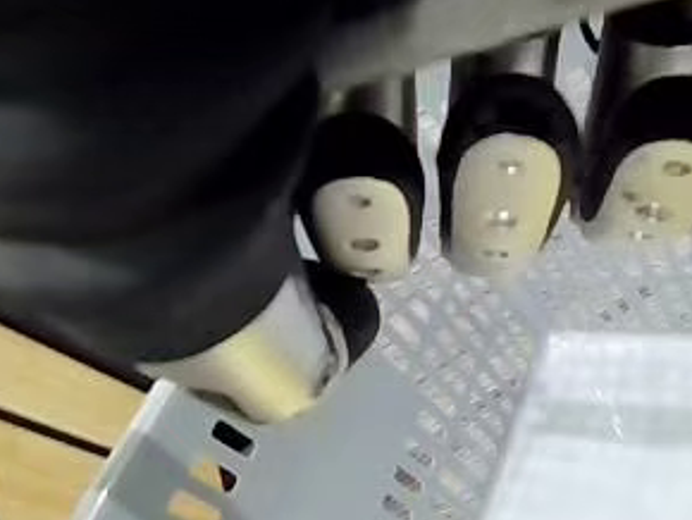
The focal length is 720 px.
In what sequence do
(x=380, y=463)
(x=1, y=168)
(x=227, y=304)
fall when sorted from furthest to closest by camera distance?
(x=380, y=463) → (x=227, y=304) → (x=1, y=168)

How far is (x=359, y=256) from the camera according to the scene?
4.27 inches

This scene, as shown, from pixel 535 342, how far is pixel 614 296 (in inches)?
2.34

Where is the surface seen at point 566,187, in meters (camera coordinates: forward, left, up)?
(0.098, -0.030, 0.010)

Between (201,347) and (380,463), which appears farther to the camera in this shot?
(380,463)

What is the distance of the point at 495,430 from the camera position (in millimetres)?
366

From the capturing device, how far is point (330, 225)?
103 millimetres

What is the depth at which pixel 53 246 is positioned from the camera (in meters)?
0.068

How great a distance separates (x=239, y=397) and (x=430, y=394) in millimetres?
240

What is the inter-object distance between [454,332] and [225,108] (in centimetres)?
29.4

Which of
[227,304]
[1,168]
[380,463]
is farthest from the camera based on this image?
[380,463]

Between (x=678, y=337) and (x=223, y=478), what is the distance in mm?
235

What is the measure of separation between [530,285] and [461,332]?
0.165 feet

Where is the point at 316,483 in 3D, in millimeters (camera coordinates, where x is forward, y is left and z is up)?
(282, 12, -89)

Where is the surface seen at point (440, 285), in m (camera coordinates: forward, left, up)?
(0.335, -0.044, -0.012)

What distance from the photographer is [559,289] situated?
359 mm

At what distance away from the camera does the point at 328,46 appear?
2.69 inches

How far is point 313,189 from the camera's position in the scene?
0.097 metres

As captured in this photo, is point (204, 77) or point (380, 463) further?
point (380, 463)

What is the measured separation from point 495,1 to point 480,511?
336 millimetres

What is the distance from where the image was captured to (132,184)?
6.1 cm

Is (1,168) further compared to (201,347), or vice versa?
(201,347)

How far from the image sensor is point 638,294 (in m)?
0.337
